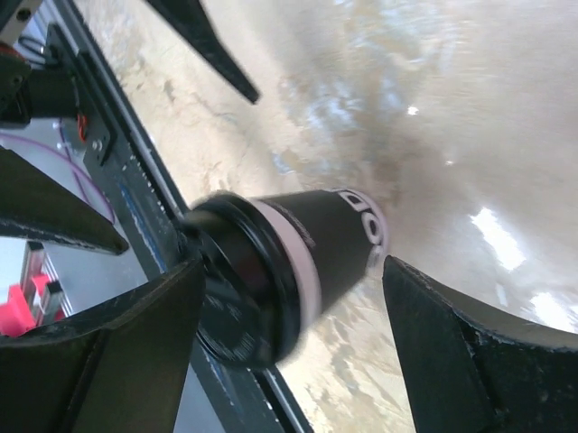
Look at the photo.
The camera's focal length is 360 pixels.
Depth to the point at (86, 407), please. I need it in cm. 6.6 cm from the camera.
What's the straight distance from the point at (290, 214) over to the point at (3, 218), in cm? Looks like 11.1 cm.
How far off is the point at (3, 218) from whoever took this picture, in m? Depth: 0.124 m.
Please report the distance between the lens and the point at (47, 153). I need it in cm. 61.5 cm or so.
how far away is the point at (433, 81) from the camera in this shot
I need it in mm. Around 195 mm.
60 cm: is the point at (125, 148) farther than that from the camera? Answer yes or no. No
